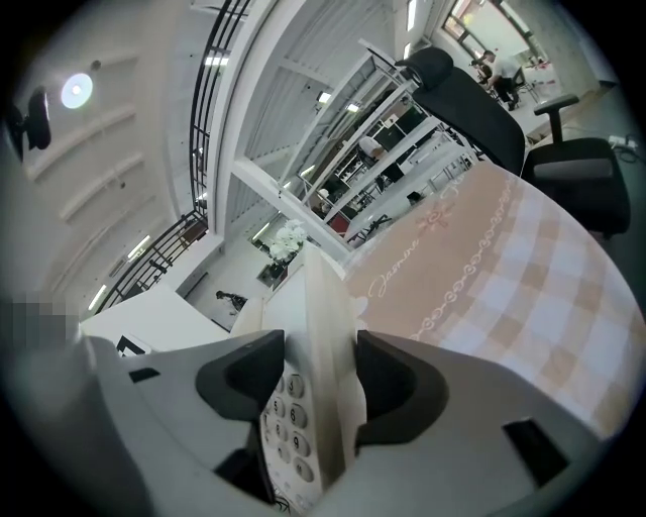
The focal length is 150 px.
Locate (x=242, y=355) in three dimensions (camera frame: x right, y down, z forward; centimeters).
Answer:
(-3.6, 4.6, 5.9)

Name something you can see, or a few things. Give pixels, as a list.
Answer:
- keypad [288, 415]

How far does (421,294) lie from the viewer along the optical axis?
0.223 metres

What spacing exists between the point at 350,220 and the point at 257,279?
359.5cm

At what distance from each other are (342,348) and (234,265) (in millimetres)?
5190

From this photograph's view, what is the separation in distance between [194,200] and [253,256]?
2506 mm

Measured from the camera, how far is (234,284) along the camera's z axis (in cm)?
431.3

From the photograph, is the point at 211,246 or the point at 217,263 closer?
the point at 211,246

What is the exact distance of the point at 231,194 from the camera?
2532 mm

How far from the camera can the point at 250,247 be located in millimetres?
4894

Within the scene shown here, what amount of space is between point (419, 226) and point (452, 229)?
100 mm

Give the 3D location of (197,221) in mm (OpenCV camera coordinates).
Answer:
(-3512, -1007, 3569)

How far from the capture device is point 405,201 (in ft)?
7.944

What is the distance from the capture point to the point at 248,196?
3.741 meters

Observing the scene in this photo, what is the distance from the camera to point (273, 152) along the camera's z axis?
3.067 metres

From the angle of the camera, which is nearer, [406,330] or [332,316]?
[332,316]

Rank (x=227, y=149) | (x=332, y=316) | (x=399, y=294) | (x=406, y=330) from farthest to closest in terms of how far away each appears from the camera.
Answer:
(x=227, y=149)
(x=399, y=294)
(x=406, y=330)
(x=332, y=316)

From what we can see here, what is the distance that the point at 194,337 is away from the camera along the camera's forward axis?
1.539 meters
